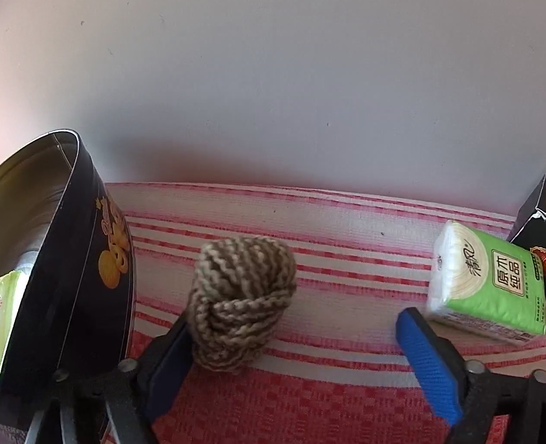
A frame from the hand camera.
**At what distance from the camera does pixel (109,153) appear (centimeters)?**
Approximately 19 centimeters

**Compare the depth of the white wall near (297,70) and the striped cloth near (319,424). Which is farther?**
The white wall

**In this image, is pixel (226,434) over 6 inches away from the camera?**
No

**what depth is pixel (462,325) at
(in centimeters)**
Approximately 9 centimeters

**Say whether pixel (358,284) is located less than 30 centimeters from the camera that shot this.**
Yes

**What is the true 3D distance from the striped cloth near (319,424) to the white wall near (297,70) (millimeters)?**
Approximately 163 millimeters

